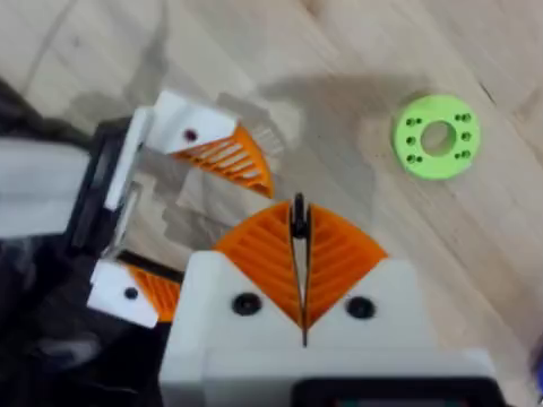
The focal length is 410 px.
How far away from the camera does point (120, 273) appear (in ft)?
1.005

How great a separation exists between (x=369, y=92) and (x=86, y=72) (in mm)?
300

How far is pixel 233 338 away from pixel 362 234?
2.88 inches

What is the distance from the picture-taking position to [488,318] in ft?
1.626

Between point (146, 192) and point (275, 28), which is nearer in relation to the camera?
point (275, 28)

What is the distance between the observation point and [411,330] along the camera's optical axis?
127 millimetres

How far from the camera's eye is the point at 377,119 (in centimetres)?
44.2

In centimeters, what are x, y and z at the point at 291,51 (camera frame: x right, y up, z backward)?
(2.1, 15.9, -43.0)

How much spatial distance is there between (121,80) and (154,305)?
256 mm

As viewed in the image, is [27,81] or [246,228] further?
[27,81]

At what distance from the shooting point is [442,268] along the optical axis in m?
0.482

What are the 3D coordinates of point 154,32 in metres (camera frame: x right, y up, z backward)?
(-0.121, 0.178, -0.432)

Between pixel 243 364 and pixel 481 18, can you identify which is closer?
pixel 243 364

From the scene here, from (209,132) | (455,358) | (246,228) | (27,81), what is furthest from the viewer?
(27,81)

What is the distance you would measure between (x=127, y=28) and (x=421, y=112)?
31.6 cm

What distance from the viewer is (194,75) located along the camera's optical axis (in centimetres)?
44.1

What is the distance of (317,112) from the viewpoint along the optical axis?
0.444 metres

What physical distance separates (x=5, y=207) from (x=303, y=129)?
293mm

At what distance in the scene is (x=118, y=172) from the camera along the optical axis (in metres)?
0.268

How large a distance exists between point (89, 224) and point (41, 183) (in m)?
0.046

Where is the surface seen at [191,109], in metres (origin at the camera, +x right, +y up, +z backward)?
(-0.051, 0.061, -0.270)

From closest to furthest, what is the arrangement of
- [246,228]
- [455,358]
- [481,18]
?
1. [455,358]
2. [246,228]
3. [481,18]

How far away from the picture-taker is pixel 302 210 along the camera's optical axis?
185 millimetres
